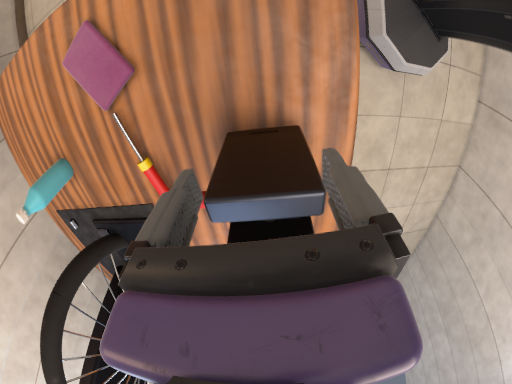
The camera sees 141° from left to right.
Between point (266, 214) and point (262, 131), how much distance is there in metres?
0.180

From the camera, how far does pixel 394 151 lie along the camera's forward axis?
1175 millimetres

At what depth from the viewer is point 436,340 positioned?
3.897ft

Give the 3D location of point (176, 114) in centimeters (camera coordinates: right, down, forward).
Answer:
(-15.2, -14.8, 36.0)

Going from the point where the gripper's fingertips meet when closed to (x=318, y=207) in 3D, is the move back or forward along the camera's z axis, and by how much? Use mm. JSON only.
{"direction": "forward", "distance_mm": 76}

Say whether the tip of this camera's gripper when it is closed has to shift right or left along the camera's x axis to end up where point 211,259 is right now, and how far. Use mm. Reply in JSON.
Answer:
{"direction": "left", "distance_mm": 17}

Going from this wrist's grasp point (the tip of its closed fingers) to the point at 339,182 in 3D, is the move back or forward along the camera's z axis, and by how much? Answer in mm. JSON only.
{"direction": "back", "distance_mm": 48}

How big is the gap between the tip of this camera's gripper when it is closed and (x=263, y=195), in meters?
0.073

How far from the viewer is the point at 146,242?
0.291 feet

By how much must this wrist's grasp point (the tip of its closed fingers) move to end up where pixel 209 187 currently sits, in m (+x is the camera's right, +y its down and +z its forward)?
(-0.058, 0.008, 0.094)

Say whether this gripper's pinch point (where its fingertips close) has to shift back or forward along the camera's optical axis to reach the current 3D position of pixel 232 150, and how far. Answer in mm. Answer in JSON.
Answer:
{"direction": "forward", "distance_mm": 162}

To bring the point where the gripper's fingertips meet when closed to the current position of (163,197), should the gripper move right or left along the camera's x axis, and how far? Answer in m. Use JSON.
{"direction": "left", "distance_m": 0.060}

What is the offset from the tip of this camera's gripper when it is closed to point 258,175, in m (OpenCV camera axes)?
(0.001, -0.007, 0.099)

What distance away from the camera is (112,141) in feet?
1.283

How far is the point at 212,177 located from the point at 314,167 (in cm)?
13.0

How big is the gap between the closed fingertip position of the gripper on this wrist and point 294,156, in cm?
13.9

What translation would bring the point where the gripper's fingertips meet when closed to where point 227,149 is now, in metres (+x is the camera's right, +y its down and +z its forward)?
(-0.047, -0.054, 0.167)

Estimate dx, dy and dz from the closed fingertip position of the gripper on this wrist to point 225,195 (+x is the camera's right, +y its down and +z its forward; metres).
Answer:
(-0.036, 0.017, 0.077)

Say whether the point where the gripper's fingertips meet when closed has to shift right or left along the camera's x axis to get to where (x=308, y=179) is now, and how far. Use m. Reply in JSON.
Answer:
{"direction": "right", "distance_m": 0.058}
